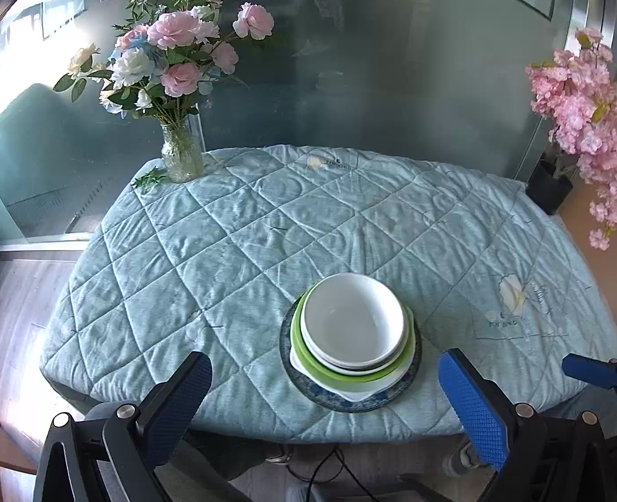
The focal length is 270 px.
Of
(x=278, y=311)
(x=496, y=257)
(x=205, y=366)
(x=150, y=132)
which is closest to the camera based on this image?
(x=205, y=366)

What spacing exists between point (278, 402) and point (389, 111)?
742mm

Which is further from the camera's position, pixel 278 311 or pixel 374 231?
pixel 374 231

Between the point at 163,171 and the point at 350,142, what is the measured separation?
53.0cm

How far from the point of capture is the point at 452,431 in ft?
0.82

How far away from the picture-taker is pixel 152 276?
39.3 cm

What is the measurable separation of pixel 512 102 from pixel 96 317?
1.11 metres

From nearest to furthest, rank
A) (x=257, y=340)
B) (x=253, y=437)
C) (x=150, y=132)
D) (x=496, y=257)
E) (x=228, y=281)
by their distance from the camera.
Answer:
(x=253, y=437)
(x=257, y=340)
(x=228, y=281)
(x=496, y=257)
(x=150, y=132)

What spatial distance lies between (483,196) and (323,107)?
1.594ft

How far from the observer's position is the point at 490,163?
2.402ft

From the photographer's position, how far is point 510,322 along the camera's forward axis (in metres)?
0.34

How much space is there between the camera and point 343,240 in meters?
0.45

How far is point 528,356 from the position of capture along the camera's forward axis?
0.963ft

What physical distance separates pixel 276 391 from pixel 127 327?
24.3 cm

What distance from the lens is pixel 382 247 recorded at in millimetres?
436

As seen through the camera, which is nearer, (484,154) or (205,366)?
(205,366)

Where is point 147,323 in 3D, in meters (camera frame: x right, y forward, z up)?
(-0.234, 0.336, -0.100)

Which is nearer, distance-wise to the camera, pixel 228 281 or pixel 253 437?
pixel 253 437

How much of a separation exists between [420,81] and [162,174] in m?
0.71

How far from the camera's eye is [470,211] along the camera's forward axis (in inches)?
20.16

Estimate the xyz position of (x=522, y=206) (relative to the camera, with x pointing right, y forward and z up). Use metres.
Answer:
(0.547, 0.537, 0.128)

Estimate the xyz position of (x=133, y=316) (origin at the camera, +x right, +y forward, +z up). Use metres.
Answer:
(-0.265, 0.342, -0.092)

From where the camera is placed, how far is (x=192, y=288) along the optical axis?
14.96 inches
